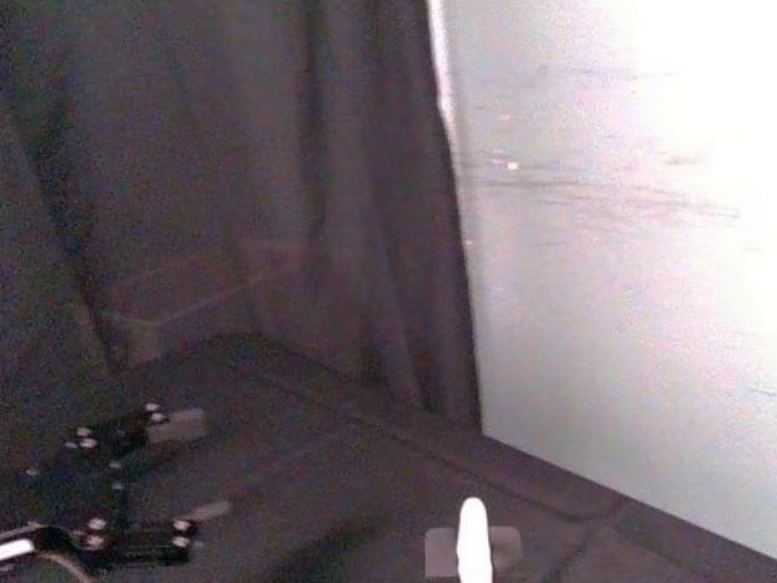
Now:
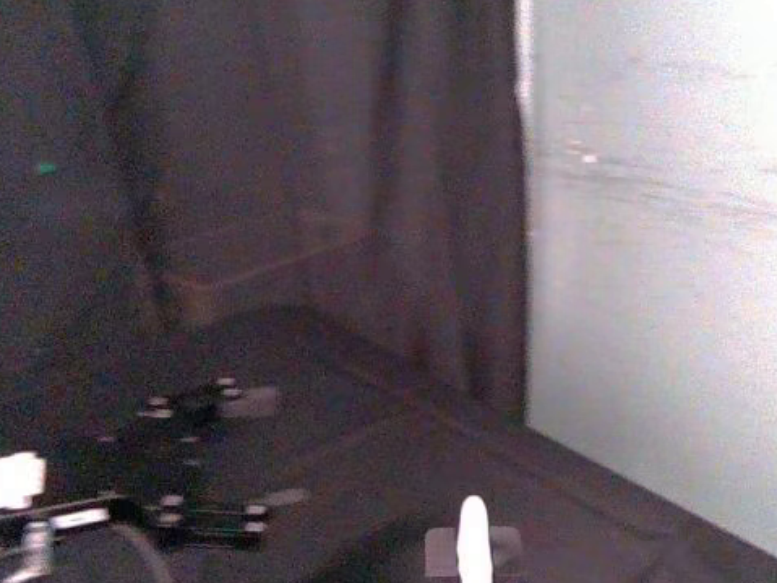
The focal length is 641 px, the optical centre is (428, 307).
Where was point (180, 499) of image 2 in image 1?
[104, 522]
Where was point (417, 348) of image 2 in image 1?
[368, 364]
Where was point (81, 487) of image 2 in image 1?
[5, 521]
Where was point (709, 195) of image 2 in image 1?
[625, 191]
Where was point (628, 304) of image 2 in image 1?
[564, 302]
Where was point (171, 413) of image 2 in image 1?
[96, 442]
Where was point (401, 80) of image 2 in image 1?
[325, 105]
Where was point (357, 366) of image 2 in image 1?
[302, 385]
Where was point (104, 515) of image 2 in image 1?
[31, 545]
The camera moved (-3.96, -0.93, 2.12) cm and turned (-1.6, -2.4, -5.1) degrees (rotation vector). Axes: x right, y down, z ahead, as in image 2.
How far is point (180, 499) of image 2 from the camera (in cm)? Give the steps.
Match in image 1: (104, 522)
Lens distortion: small
Without the rotation = (104, 522) rotated by (1.6, 2.4, 5.1) degrees = (123, 471)
Disparity in x = 123 - 180 = -57 px
Pixels from centre = 123 - 428 = -305 px
Depth = (focal length * move right - pixels from centre * move ahead) / disparity = (641 * (-3.96) - (-305) * 2.12) / (-57) = (-2538.36 - (-646.6)) / (-57) = -1891.76 / (-57) = 33.2 cm
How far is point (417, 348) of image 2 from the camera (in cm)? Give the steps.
Match in image 1: (368, 364)
Lens distortion: small
Without the rotation = (368, 364) rotated by (1.6, 2.4, 5.1) degrees = (391, 342)
Disparity in x = 391 - 417 = -26 px
Pixels from centre = 391 - 428 = -37 px
Depth = (focal length * move right - pixels from centre * move ahead) / disparity = (641 * (-3.96) - (-37) * 2.12) / (-26) = (-2538.36 - (-78.44)) / (-26) = -2459.92 / (-26) = 94.6 cm
